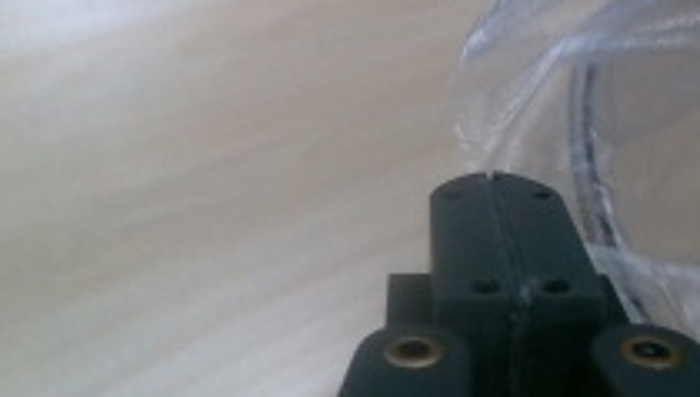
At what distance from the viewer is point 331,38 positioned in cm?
35.4

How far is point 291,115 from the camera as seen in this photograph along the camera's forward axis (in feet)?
1.04

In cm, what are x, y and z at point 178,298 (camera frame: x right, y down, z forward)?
(-5.8, 3.4, 25.5)

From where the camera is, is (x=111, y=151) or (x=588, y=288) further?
(x=111, y=151)

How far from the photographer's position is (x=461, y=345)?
0.239 feet

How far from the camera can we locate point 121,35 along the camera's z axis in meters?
0.32

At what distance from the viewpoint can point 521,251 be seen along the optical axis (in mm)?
90

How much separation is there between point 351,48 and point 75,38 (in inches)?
4.83

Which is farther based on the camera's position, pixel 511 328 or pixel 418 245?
pixel 418 245

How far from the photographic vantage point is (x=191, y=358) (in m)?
0.24

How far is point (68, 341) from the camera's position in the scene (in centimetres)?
23.6

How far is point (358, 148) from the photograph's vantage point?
318mm

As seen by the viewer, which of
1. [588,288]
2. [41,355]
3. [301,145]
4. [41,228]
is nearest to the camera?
[588,288]

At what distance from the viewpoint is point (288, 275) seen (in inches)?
10.68

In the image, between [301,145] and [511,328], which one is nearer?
[511,328]

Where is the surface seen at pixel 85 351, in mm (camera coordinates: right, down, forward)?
(-82, 48, 236)

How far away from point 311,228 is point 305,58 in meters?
0.09

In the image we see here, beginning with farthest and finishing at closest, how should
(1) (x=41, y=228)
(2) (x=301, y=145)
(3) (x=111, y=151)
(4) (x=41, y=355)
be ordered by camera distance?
(2) (x=301, y=145) → (3) (x=111, y=151) → (1) (x=41, y=228) → (4) (x=41, y=355)

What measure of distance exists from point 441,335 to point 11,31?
0.28 m

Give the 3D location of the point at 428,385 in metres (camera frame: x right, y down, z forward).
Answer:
(0.007, 0.017, 0.067)

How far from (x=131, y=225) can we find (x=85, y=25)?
101 mm

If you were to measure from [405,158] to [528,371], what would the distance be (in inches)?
9.62

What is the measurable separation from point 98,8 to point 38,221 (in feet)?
0.36
